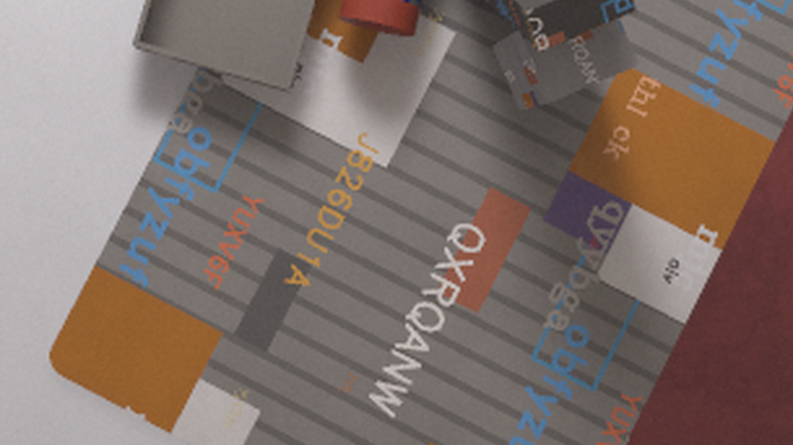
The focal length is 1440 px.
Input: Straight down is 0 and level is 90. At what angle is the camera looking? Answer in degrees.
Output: Around 5°
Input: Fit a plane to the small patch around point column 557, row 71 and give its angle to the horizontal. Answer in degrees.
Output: Around 1°
